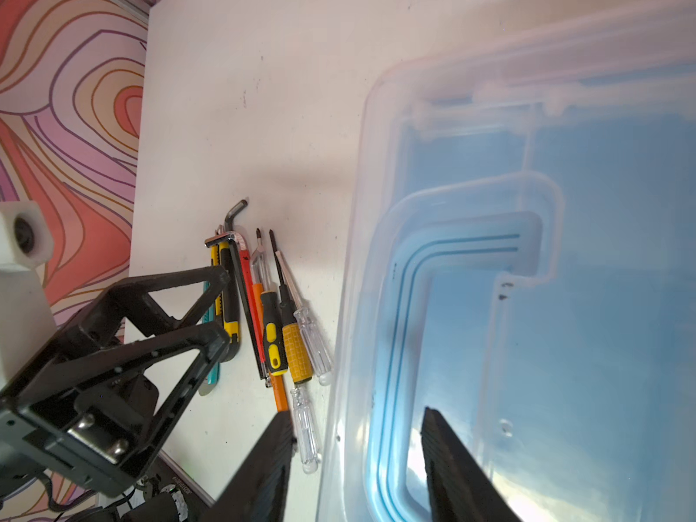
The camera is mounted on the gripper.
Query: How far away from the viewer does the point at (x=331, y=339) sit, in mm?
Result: About 291 mm
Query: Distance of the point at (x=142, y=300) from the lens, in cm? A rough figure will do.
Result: About 23 cm
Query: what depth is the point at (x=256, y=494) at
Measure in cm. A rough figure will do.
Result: About 6 cm
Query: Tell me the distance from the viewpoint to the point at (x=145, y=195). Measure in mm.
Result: About 529 mm
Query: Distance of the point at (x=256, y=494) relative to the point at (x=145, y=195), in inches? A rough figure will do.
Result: About 24 in
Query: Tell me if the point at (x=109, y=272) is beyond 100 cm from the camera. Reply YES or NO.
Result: NO
